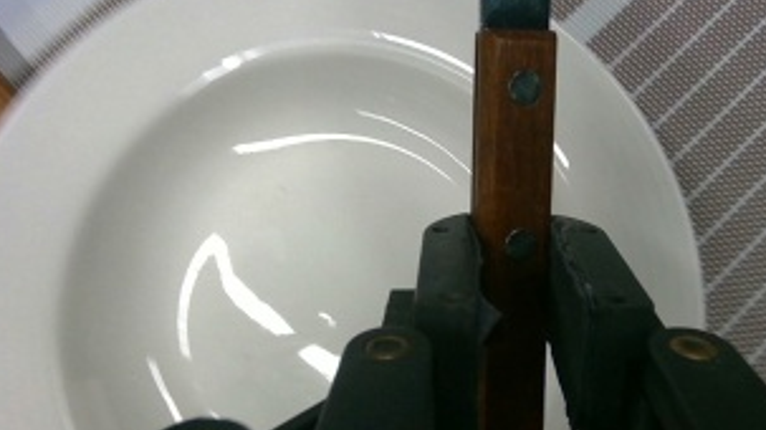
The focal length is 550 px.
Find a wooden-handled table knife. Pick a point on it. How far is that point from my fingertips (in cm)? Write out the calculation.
Where the fingertips would meet: at (507, 269), depth ≈ 11.2 cm
Wooden-handled table knife: at (511, 153), depth ≈ 9.2 cm
Ahead = object depth - fingertip depth = 9.2 - 11.2 = -2.0 cm
Right of the fingertips ≈ -0.1 cm
Down from the fingertips ≈ -2.1 cm
Total distance = √(ahead² + right² + down²) = √((-2.0)² + (-0.1)² + (-2.1)²) = 2.9 cm
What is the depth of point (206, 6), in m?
0.162
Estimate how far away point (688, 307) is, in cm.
14.8
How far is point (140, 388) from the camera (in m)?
0.169
